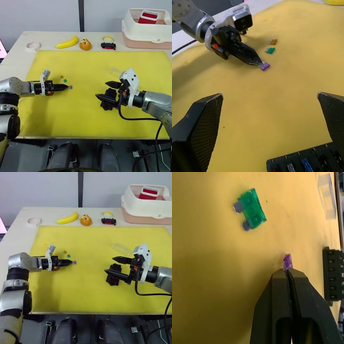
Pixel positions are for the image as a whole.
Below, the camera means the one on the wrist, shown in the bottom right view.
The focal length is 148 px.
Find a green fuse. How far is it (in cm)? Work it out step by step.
Location: (250, 209)
Endpoints: (242, 194), (257, 226)
Span in pixels = √((257 − 242)² + (226 − 194)²) = 35 px
Physical span ≈ 1.9 cm
Depth = focal length × physical span / span in pixels = 148 × 1.9 / 35 = 8.0 cm
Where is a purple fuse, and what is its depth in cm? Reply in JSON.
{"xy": [287, 262], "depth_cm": 11.2}
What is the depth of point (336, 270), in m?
0.25
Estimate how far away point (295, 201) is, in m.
0.15
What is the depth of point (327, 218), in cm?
31.2
